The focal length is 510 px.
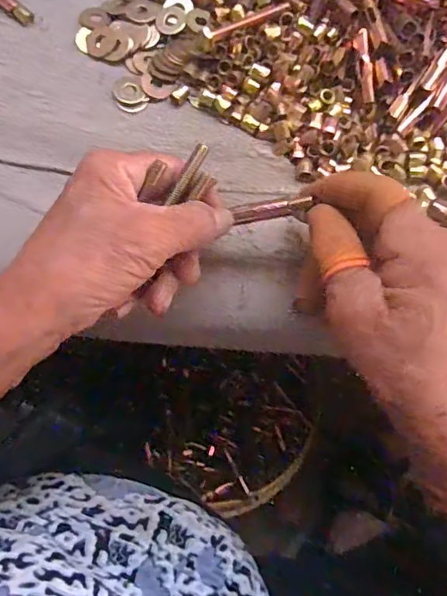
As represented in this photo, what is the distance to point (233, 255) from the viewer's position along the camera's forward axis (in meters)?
0.291

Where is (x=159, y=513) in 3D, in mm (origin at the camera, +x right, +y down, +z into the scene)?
(-39, 127, 315)

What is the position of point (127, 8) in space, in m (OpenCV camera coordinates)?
(-0.064, -0.194, 0.317)

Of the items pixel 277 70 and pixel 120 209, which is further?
pixel 277 70

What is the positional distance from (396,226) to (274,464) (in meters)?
0.350

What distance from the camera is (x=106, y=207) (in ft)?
0.714

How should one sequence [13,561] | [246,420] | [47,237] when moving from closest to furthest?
[47,237], [13,561], [246,420]

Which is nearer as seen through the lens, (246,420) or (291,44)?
(291,44)

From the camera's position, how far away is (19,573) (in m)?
0.232

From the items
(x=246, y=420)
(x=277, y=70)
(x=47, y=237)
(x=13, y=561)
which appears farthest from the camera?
(x=246, y=420)

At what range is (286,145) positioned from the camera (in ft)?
0.996

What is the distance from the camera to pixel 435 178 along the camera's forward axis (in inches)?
12.32

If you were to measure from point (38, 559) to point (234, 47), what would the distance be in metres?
0.298

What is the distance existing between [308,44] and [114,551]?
0.320 meters

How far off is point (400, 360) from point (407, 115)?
0.536ft

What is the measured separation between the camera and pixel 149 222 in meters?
0.220

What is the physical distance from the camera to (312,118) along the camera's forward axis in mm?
305

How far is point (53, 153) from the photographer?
0.974 ft

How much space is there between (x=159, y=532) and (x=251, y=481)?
206 mm

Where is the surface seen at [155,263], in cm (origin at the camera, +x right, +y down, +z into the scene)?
(-3.1, -1.5, 22.3)

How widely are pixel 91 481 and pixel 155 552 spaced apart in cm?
6.1

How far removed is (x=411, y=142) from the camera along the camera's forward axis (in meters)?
0.315
